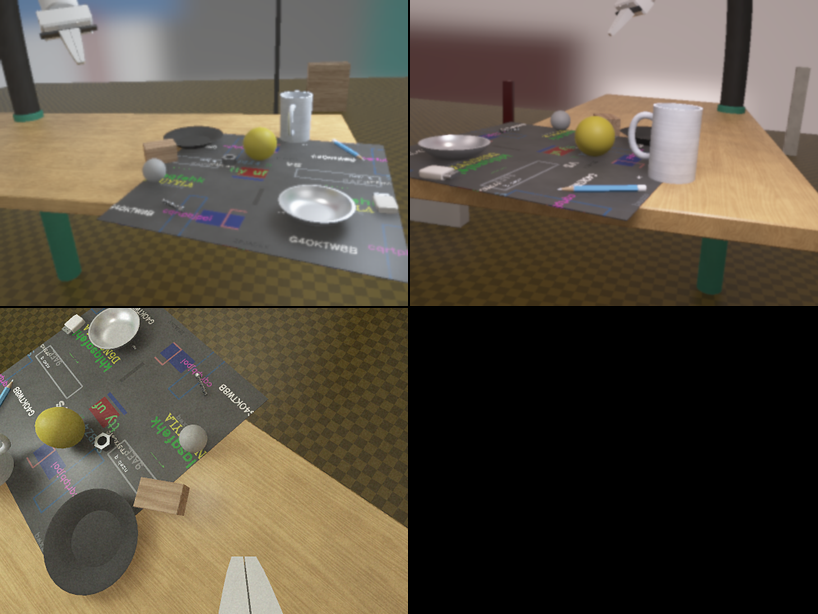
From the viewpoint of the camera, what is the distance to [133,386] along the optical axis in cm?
42.4

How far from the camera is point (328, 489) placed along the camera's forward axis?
0.32 meters

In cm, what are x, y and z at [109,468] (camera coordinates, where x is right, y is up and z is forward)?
(-15.4, -1.0, 38.9)

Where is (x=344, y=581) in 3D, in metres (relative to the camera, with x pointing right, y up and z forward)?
(0.178, -0.153, 0.291)

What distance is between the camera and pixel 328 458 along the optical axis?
0.95m

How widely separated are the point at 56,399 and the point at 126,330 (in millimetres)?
190

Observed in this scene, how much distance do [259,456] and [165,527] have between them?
0.17m

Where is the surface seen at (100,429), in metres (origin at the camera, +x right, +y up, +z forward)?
(-0.178, 0.056, 0.411)

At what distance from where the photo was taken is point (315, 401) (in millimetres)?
1020

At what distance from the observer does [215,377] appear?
0.40m

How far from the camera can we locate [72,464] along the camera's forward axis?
15.86 inches

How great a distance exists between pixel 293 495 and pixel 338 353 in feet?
3.49

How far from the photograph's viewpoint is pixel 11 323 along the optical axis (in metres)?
1.50

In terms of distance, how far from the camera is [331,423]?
981 millimetres

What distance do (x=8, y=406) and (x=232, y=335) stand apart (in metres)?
1.06

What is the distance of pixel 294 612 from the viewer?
293mm

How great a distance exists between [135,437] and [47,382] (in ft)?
0.74

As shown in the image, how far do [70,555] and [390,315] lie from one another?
5.178ft
